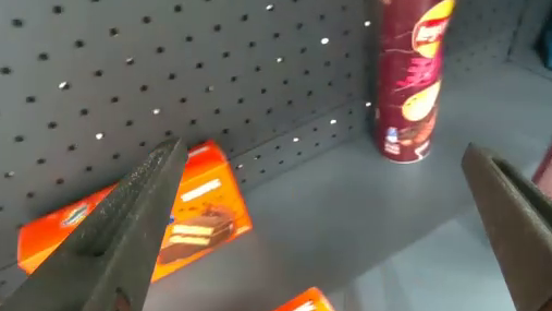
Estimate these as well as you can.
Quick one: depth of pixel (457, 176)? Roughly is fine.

approx. 15 in

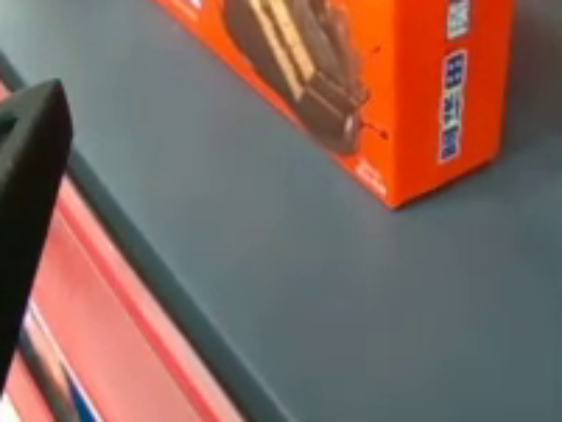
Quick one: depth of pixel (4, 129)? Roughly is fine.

approx. 4 in

